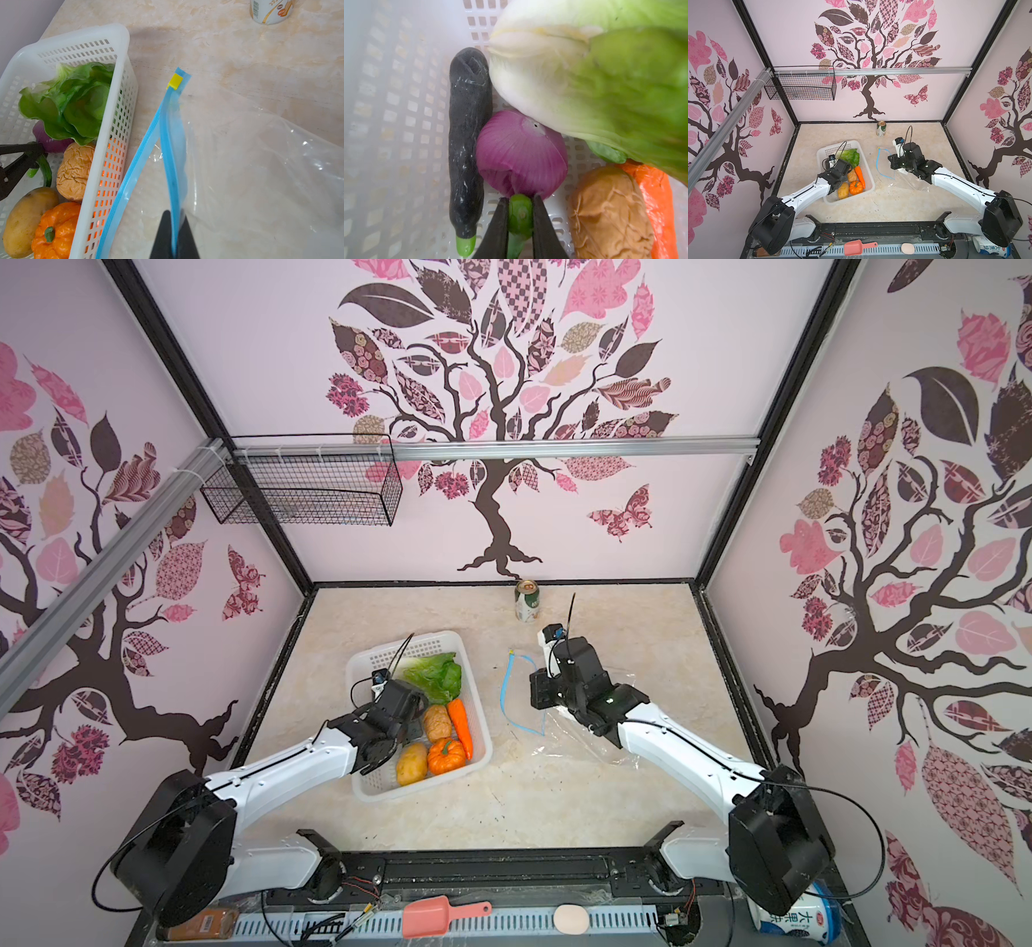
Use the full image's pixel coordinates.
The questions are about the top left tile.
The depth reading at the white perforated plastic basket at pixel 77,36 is 29.2 cm.
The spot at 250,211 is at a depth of 23.1 cm.
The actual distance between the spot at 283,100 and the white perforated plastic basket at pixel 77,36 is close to 32.8 cm.
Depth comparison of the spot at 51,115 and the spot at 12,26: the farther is the spot at 12,26.
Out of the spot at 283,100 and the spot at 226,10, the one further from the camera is the spot at 226,10.
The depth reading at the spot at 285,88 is 25.6 cm.
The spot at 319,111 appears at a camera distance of 23.4 cm.
